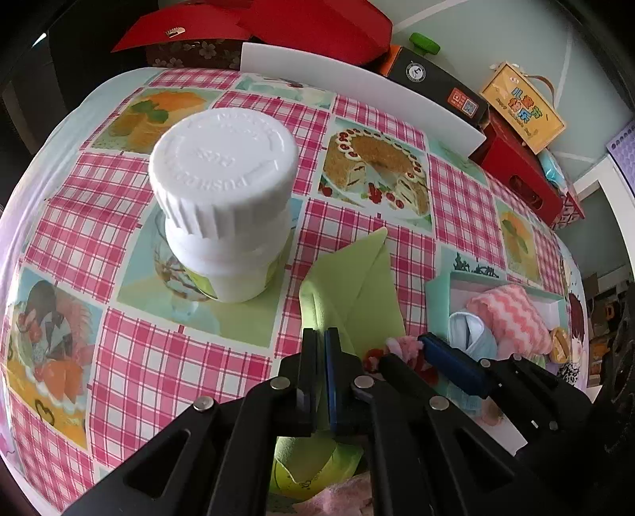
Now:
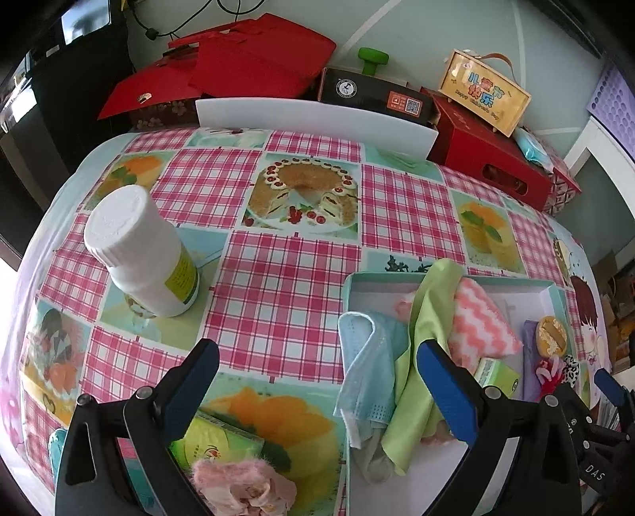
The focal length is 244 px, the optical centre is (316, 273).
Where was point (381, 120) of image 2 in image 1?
[442, 113]
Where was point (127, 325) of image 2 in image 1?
[162, 309]
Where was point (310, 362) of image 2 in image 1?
hidden
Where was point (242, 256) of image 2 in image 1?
[322, 230]
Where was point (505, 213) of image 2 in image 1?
[530, 227]
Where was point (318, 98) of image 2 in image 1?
[385, 74]
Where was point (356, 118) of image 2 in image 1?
[417, 103]
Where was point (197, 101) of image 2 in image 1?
[245, 44]
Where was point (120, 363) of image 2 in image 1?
[155, 362]
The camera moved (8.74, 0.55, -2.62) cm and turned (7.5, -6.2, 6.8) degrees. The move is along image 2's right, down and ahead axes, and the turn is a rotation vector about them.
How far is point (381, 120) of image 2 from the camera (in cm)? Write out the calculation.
In image 1: (442, 113)
Lens distortion: too large to triangulate
Depth ~ 30.6 cm
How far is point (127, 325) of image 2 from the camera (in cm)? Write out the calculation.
In image 1: (162, 309)
Lens distortion: too large to triangulate
Depth ~ 16.3 cm
